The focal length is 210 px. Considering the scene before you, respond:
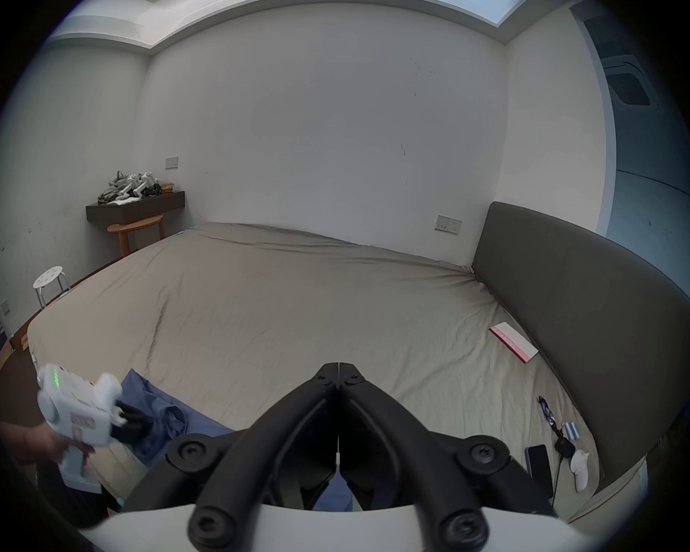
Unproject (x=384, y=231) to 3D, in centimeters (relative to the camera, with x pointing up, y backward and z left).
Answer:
(28.9, -133.8, -25.8)

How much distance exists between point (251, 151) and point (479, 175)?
152.3cm

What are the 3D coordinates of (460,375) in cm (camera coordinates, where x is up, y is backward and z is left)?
(-27.2, -48.4, -31.6)

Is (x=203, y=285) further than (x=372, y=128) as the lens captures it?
No

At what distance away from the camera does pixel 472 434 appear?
0.322m

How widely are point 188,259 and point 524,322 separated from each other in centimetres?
157.3

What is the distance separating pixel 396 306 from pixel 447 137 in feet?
3.612

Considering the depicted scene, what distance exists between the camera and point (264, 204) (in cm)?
133.1

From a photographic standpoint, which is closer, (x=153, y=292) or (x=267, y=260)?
(x=153, y=292)

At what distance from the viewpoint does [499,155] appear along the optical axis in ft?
3.335

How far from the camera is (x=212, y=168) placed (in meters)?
1.237

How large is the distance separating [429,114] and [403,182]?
0.488m

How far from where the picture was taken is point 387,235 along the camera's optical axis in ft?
4.413

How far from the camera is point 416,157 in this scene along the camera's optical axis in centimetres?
111.7

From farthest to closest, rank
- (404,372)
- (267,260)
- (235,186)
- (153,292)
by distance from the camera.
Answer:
(235,186) → (267,260) → (153,292) → (404,372)

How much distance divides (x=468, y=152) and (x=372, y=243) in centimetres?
89.5

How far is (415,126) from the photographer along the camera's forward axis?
1036mm

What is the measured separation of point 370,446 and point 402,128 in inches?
55.74

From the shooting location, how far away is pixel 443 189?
1177mm

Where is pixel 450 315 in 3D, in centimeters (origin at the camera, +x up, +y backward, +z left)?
(-15.4, -76.5, -41.8)

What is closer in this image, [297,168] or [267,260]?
[267,260]

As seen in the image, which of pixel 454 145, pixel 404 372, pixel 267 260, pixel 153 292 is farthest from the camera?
pixel 454 145

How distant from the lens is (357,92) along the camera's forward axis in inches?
38.34
